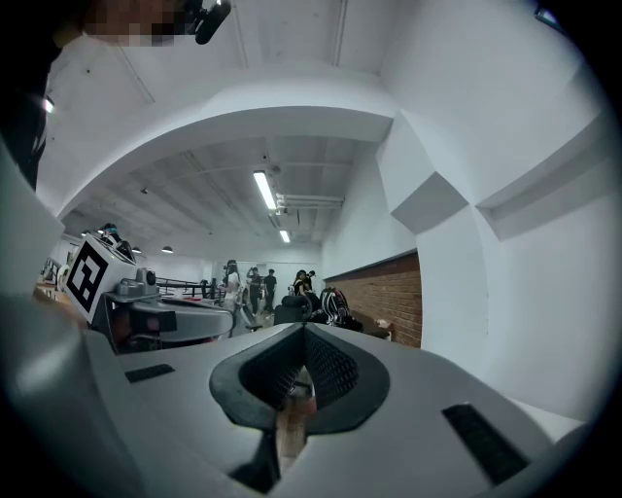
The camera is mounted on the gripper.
camera-to-surface at (x=315, y=201) distance	283.9 cm
camera-to-surface at (x=273, y=123) distance	74.9 cm
camera-to-surface at (x=397, y=218) distance	82.5 cm
